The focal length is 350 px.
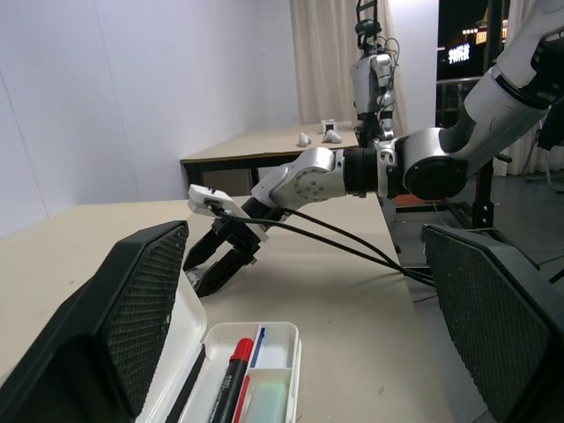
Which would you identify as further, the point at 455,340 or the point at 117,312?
the point at 455,340

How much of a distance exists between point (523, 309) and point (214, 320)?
1.075 ft

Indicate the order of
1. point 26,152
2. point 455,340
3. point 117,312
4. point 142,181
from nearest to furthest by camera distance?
point 117,312 < point 455,340 < point 26,152 < point 142,181

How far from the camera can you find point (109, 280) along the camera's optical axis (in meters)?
0.07

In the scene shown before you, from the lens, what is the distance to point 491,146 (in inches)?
13.50

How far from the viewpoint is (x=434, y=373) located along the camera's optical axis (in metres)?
0.27

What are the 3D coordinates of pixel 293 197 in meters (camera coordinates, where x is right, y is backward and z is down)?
(0.015, -0.431, -0.023)

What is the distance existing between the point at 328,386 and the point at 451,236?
0.22m

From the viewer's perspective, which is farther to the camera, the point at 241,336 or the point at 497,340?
the point at 241,336

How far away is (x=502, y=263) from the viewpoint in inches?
2.72

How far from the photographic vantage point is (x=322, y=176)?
1.312 feet

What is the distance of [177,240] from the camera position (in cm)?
9.5

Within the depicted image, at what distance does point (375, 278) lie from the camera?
391mm

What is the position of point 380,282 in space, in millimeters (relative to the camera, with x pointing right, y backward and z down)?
(109, -386, 74)

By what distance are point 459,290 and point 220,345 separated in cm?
27.5

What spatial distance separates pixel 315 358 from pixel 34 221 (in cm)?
71.7

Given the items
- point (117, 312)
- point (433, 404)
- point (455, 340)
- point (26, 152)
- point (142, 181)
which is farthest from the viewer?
point (142, 181)

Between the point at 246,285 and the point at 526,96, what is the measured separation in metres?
0.34

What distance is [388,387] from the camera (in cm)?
26.0

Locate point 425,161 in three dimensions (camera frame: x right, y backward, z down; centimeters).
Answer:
(14.9, -36.0, -5.7)

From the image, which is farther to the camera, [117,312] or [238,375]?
[238,375]

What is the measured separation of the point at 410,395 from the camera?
0.25m
